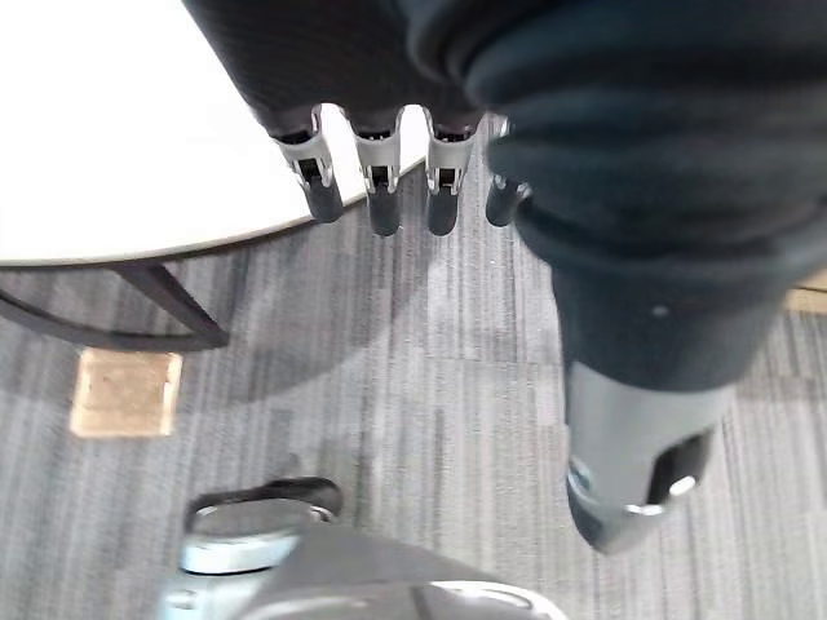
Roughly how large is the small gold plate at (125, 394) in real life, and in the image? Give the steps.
True span ≈ 12.0 cm
Opposite edges: (123, 436), (128, 353)
Apparent span = √((128 - 123)² + (436 - 353)²) = 83 px
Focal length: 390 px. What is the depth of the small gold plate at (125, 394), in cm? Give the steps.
Distance from the camera = focal length · true span / apparent span = 390 · 12.0 / 83 = 56.4 cm
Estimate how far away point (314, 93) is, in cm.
7.8
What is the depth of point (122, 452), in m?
0.565
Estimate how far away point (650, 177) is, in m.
0.049
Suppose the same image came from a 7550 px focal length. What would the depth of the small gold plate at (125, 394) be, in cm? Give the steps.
Distance from the camera = focal length · true span / apparent span = 7550 · 12.0 / 83 = 1091.6 cm
